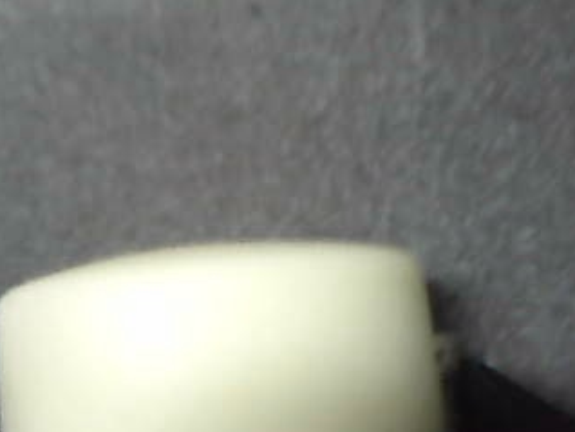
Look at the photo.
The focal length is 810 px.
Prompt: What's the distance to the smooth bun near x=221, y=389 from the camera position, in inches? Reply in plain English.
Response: The depth of the smooth bun near x=221, y=389 is 3.7 inches.

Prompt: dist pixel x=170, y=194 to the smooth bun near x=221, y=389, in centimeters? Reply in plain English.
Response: Going straight from pixel x=170, y=194 to the smooth bun near x=221, y=389 covers 4.9 centimeters.

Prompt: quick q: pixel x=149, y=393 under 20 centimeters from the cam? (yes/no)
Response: yes

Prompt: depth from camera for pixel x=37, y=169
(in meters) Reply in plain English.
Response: From the viewpoint of this photo, pixel x=37, y=169 is 0.136 meters away.

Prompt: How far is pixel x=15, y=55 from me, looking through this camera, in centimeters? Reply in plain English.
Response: The estimated depth of pixel x=15, y=55 from the camera is 13.9 centimeters.

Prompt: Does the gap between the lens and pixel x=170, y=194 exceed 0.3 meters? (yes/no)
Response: no

